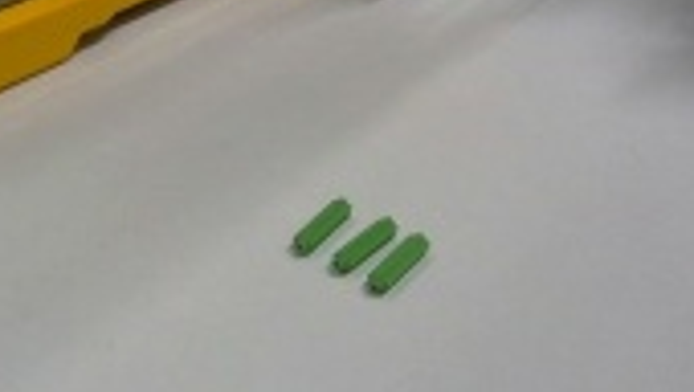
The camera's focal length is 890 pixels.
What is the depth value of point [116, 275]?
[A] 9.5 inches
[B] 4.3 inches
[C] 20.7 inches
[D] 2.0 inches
[A]
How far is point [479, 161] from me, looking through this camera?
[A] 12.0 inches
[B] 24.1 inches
[A]
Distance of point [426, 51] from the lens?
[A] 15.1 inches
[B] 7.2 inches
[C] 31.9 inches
[A]
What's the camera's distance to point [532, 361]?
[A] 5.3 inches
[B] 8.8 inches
[B]
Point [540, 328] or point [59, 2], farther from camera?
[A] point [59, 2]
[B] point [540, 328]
[A]
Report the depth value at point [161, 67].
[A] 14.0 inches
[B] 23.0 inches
[A]
